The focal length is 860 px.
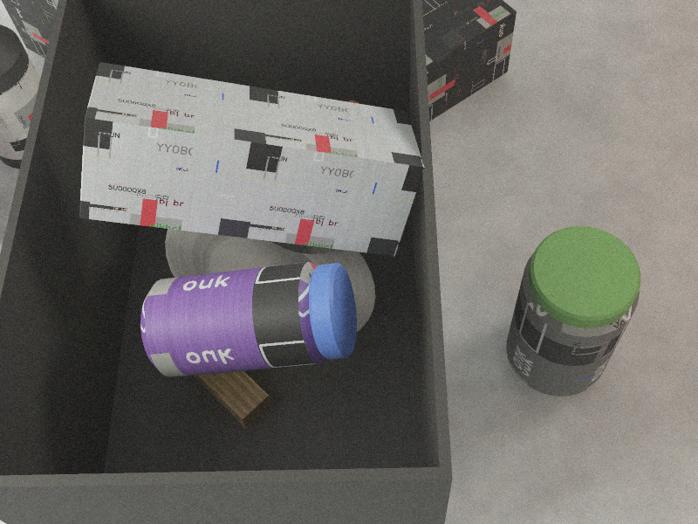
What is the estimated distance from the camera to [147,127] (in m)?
0.490

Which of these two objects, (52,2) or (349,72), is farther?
(52,2)

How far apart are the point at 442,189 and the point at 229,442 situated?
11.63 inches

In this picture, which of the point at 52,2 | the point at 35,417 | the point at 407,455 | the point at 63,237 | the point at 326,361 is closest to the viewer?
the point at 35,417

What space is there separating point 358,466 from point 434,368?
8.79 inches

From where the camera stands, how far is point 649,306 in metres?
0.715

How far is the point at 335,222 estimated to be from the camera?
546mm

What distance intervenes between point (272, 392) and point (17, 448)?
223mm

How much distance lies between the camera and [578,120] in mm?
816

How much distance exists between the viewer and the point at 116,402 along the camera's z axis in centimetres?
69.6

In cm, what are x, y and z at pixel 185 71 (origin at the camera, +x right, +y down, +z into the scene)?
(-13.6, -15.9, 71.6)

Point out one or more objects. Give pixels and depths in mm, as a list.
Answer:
- jar (249,320): 511 mm
- box (246,162): 512 mm

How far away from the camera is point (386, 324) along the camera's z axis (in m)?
0.717

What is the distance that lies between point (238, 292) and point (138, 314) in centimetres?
24.5

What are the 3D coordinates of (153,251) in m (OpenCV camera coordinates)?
(-0.174, -0.010, 0.766)

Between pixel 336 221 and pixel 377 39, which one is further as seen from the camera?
pixel 377 39

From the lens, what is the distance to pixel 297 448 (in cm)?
66.8

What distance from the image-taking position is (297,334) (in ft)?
1.660
